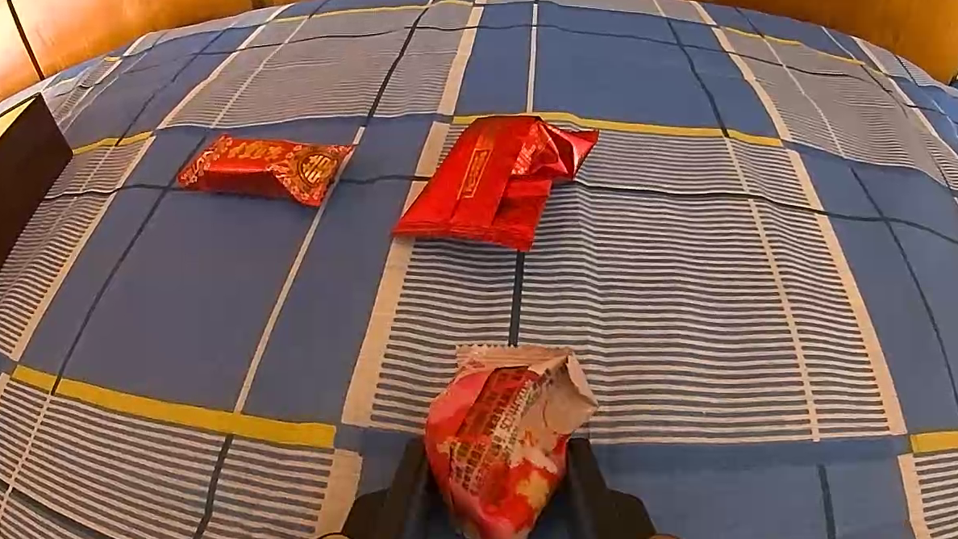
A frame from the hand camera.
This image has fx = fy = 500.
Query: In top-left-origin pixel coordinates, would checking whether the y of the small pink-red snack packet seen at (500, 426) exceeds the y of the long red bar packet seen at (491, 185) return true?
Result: yes
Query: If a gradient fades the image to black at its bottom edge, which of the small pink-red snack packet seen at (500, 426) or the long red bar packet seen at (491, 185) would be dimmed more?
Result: the small pink-red snack packet
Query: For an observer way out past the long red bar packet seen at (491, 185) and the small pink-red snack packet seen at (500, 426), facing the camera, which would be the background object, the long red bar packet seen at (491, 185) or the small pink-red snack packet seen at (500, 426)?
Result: the small pink-red snack packet
